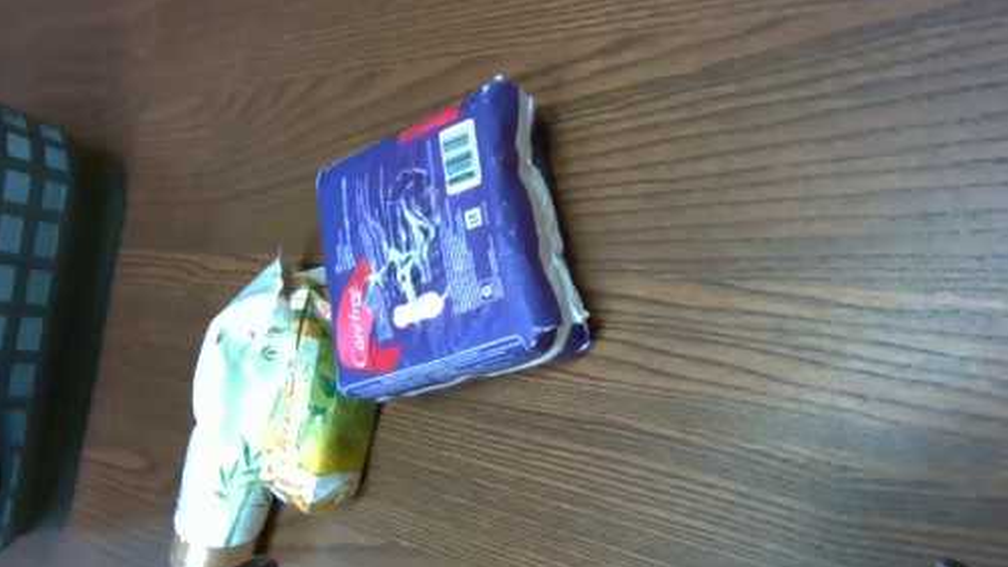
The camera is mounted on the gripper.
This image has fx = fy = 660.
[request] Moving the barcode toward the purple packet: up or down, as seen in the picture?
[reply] Down
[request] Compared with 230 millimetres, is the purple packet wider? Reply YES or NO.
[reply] NO
